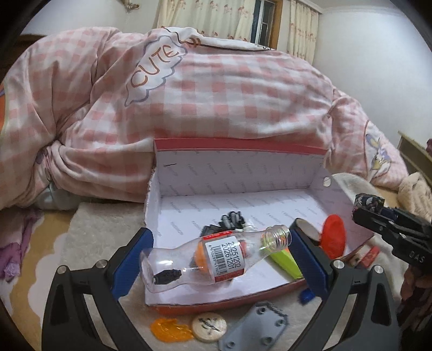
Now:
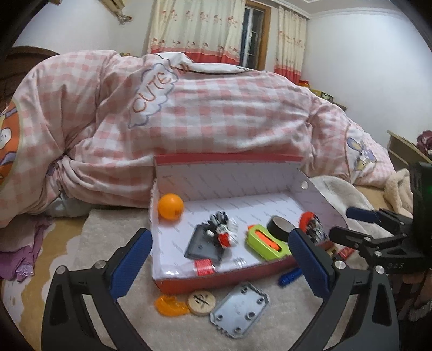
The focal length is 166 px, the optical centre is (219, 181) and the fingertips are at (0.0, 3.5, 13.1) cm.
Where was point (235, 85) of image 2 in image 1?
[255, 62]
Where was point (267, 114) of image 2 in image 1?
[291, 97]
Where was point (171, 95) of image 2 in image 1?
[178, 68]
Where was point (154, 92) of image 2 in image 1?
[157, 65]
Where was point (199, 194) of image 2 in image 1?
[207, 188]
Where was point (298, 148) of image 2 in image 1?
[322, 140]
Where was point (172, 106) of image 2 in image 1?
[179, 80]
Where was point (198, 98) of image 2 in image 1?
[210, 72]
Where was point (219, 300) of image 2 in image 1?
[231, 324]
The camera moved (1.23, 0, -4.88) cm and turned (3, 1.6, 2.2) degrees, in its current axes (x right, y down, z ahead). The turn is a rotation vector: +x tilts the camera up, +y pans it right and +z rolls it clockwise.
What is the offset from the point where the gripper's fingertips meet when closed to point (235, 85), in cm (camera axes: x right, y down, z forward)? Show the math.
Same point in image 1: (255, 62)
Lens distortion: too large to triangulate
Depth ≈ 26.0 cm
Right of the camera ≈ 2.9 cm
Down from the camera ≈ -17.2 cm
From the fingertips = (right, down, depth) - fingertips = (2.9, -17.2, 26.0) - (0.0, 3.5, 13.1) = (2.9, -20.7, 12.9) cm
If I closed now, would that point be between the fingertips? no
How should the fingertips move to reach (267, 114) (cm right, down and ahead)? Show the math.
Same point in image 1: (291, 97)
Lens distortion: too large to triangulate
Depth ≈ 26.3 cm
Right of the camera ≈ 8.4 cm
Down from the camera ≈ -11.5 cm
From the fingertips = (right, down, depth) - fingertips = (8.4, -11.5, 26.3) - (0.0, 3.5, 13.1) = (8.4, -15.0, 13.2) cm
If I closed now, would that point be between the fingertips? no
